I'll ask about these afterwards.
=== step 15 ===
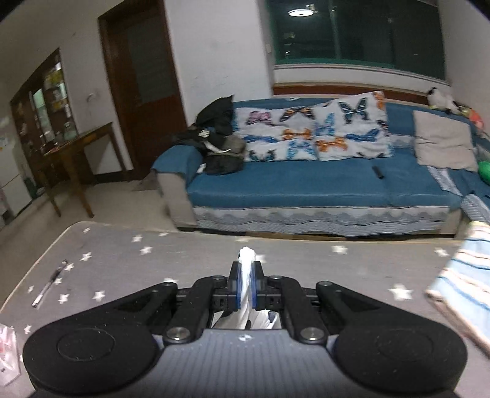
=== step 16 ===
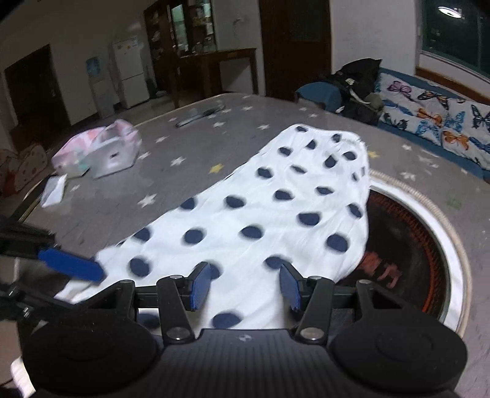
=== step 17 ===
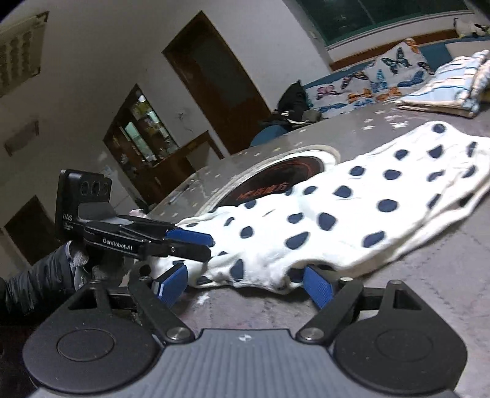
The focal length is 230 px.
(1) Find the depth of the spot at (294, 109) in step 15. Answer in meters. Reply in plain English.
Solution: From the lens, the spot at (294, 109) in step 15 is about 1.46 m away.
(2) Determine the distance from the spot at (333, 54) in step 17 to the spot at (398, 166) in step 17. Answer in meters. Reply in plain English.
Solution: The distance of the spot at (333, 54) in step 17 from the spot at (398, 166) in step 17 is about 2.61 m.
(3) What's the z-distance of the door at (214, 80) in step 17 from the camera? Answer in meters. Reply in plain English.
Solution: The camera's distance to the door at (214, 80) in step 17 comes out to 2.53 m.
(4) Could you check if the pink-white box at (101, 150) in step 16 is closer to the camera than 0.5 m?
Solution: yes
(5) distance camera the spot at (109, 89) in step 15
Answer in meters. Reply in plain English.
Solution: The spot at (109, 89) in step 15 appears at a camera distance of 1.88 m.
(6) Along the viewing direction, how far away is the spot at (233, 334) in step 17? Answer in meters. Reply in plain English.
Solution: The camera depth at the spot at (233, 334) in step 17 is 0.06 m.
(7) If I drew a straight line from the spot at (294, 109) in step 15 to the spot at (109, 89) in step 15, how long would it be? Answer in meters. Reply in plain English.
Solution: The direct distance between the spot at (294, 109) in step 15 and the spot at (109, 89) in step 15 works out to 1.98 m.
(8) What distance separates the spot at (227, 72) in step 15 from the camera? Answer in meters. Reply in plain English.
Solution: The spot at (227, 72) in step 15 appears at a camera distance of 1.61 m.
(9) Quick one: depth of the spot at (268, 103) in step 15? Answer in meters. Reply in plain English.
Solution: The camera sees the spot at (268, 103) in step 15 at a depth of 1.54 m.
